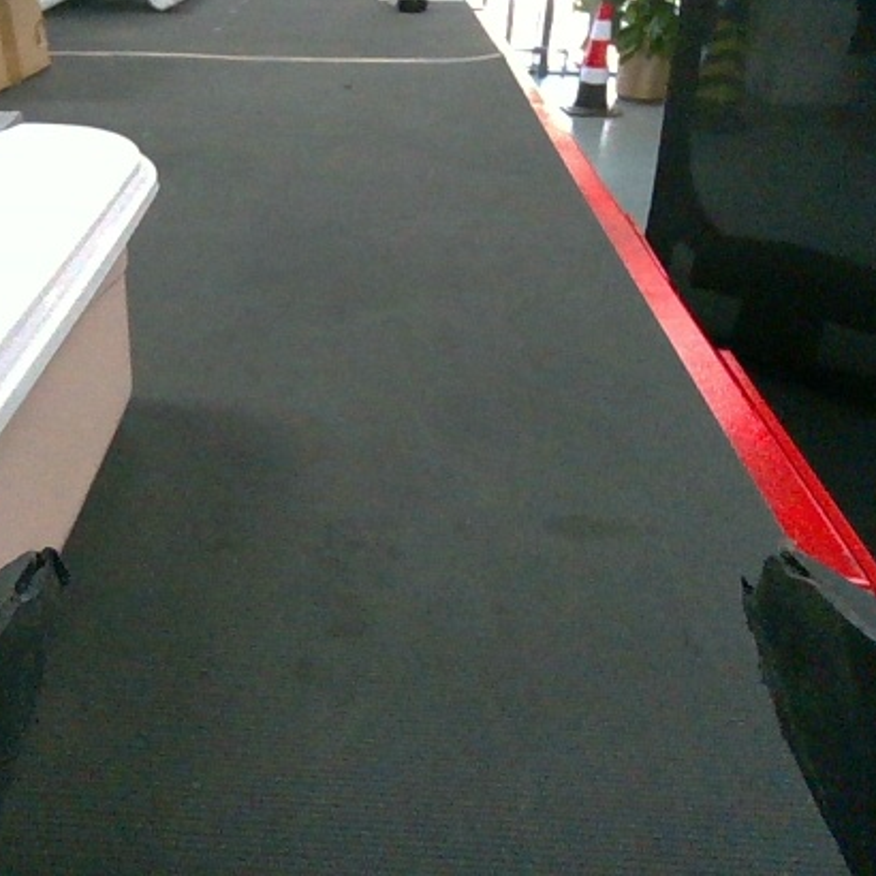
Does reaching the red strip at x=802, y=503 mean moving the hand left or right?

right

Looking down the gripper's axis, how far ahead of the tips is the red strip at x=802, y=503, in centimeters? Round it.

29

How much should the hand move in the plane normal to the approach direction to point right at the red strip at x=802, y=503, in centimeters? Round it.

right: 24 / down: 21

